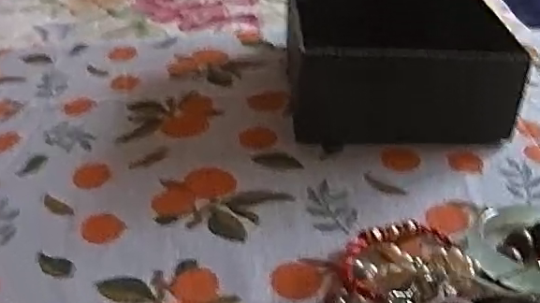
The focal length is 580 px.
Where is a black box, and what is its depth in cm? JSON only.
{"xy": [391, 61], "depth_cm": 28.5}
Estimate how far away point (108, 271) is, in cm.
23.4
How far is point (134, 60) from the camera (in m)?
0.39
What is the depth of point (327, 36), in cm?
39.8
